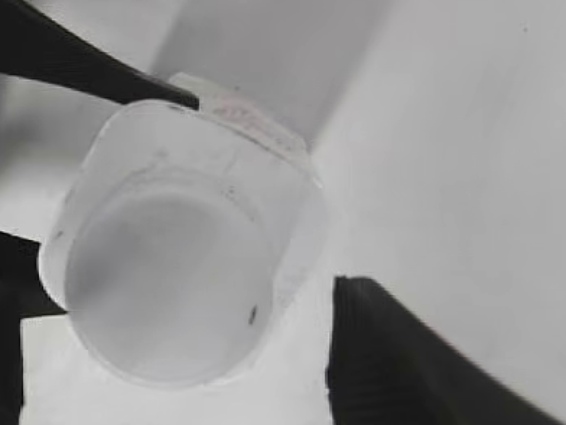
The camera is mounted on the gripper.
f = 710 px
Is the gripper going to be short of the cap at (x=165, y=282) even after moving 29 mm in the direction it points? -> no
